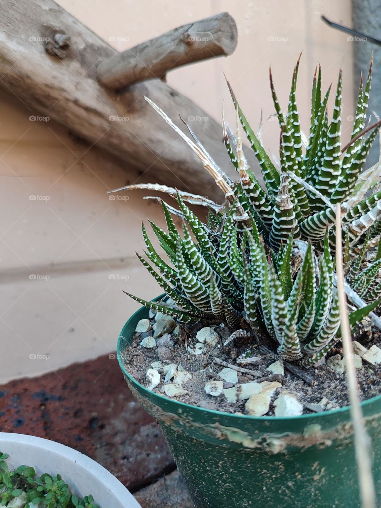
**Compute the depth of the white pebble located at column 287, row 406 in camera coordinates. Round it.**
Looks like 30 centimetres.

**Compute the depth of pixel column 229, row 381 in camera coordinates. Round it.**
Looks like 33 centimetres.

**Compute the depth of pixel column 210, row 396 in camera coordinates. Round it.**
Looks like 32 centimetres.

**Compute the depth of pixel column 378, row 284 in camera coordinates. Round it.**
Looks like 33 centimetres.

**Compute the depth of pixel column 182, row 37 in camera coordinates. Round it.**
Looks like 41 centimetres.

